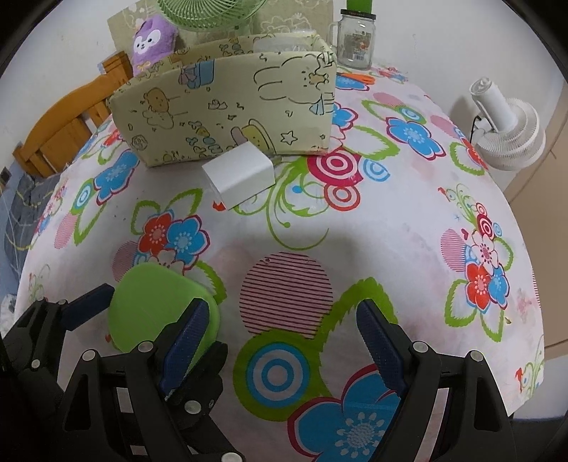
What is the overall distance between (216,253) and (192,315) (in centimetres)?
6.2

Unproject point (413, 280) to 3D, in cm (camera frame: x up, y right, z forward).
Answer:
(-2.6, 9.1, 13.1)

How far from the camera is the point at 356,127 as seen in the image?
213mm

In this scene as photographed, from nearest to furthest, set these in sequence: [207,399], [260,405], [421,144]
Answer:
[207,399] < [260,405] < [421,144]

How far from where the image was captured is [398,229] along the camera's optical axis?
0.493 ft

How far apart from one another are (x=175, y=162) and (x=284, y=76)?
0.457ft

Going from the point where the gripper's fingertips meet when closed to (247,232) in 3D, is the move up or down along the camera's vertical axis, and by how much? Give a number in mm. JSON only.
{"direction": "up", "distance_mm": 44}

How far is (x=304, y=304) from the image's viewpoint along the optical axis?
0.130 metres

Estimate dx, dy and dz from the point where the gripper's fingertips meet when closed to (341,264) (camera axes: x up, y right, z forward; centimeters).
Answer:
(2.3, 3.8, 1.1)

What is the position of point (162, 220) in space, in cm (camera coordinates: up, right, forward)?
(2.0, -10.3, 16.7)

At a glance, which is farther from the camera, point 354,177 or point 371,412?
point 354,177

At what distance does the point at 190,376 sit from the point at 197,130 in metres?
0.178

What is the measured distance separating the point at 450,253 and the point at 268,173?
0.520 feet

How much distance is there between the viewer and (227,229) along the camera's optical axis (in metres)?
0.158

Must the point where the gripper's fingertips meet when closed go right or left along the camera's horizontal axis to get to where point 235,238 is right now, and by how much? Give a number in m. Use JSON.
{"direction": "left", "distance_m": 0.035}

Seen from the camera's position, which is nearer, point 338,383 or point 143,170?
point 338,383

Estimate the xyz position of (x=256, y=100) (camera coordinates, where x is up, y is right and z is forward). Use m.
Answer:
(0.104, -0.019, 0.134)

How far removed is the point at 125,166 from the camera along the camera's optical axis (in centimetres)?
21.3

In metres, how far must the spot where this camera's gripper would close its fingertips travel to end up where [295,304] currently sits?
0.007

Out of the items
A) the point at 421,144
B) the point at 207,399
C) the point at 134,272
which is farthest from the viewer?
the point at 421,144

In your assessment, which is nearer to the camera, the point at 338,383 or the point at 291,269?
the point at 338,383

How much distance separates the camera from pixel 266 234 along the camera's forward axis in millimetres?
154

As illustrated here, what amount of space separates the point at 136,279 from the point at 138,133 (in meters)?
0.134

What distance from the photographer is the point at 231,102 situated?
135mm

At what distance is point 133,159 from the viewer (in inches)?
8.57

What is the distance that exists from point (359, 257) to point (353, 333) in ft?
0.167

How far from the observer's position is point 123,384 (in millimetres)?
56
